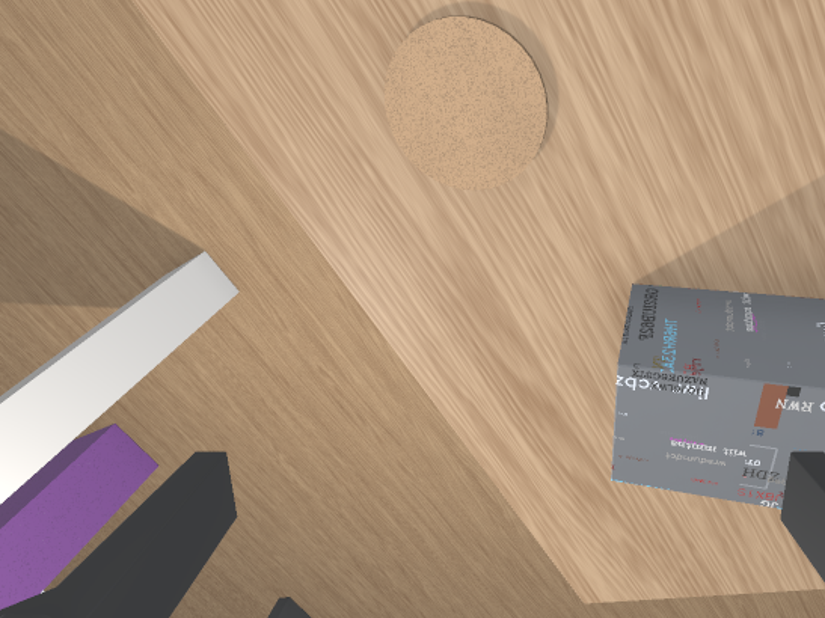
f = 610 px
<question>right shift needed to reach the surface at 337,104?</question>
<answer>Nope</answer>
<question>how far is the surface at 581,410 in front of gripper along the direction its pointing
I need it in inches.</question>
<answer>13.2 in</answer>
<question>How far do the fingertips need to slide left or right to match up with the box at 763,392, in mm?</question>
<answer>137 mm to the right</answer>
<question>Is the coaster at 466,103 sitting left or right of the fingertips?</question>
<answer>Left</answer>
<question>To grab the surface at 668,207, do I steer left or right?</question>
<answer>Right</answer>
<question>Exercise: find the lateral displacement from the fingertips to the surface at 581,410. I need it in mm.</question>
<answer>64 mm to the right</answer>
